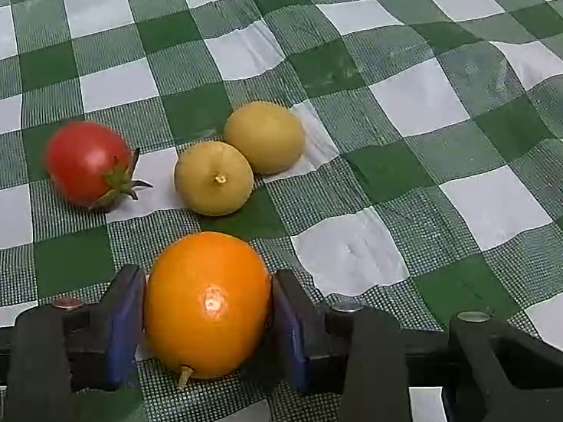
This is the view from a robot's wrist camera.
Q: Reading the image from its top edge downward, does the orange at pixel (208, 285) come before the small yellow fruit at pixel (213, 178)?
A: no
Q: Would the camera flash's light be stronger by the time it reached the orange at pixel (208, 285) than at the small yellow fruit at pixel (213, 178)?
A: yes
Q: A graduated filter darkens the photo progressively toward its bottom edge. Which of the orange at pixel (208, 285) or the small yellow fruit at pixel (213, 178) gets darkened more?
A: the orange
